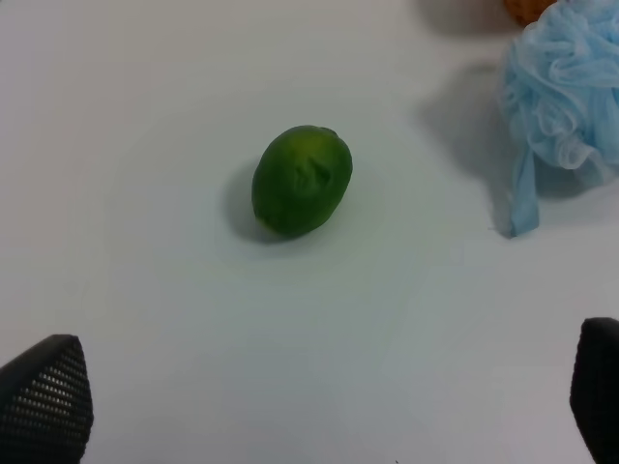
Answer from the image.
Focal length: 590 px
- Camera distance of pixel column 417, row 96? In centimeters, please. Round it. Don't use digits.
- thirty-eight centimetres
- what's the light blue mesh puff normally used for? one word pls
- Bathing
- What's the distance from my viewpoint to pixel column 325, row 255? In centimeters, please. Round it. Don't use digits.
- thirty-two centimetres
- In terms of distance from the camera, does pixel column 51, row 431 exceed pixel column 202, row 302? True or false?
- false
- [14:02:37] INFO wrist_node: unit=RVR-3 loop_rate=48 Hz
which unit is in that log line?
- RVR-3
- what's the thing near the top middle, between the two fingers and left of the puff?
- a green lime or lemon
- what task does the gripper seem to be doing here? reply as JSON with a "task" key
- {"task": "reaching toward objects on a white table, probably to pick one up"}
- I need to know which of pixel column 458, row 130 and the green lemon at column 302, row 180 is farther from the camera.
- pixel column 458, row 130
